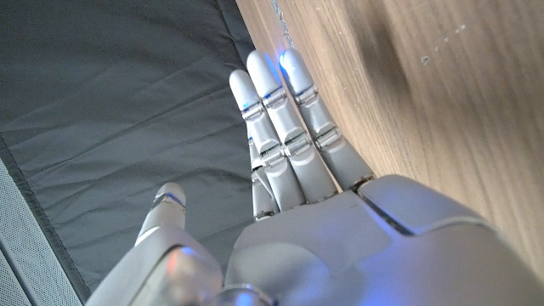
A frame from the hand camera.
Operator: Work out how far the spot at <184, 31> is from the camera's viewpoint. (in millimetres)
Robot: 565
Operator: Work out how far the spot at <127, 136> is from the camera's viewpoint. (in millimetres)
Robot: 586
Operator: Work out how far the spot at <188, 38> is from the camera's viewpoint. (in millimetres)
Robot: 567
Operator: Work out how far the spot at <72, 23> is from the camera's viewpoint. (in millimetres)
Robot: 548
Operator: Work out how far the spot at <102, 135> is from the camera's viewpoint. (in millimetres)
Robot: 583
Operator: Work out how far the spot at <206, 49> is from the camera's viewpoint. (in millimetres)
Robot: 572
